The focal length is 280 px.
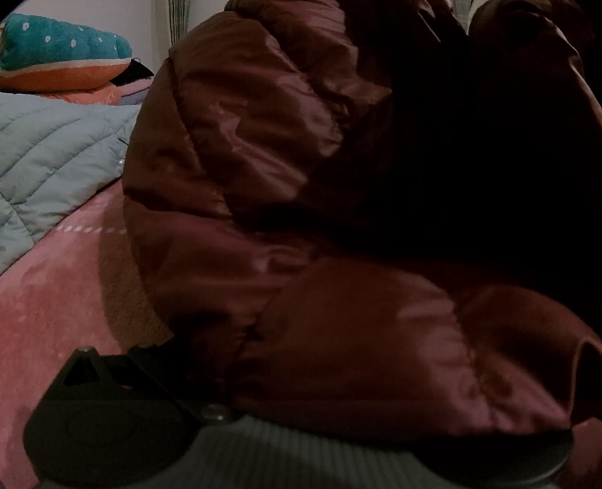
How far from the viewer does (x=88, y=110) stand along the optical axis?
10.43 inches

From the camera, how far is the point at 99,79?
619 millimetres

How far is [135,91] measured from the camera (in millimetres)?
962

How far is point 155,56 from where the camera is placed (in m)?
1.617

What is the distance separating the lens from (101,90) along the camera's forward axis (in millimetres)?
657

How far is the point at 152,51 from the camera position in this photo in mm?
1554

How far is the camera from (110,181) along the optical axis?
29.6cm

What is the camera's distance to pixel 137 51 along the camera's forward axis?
1.398 meters

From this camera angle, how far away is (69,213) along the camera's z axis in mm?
256
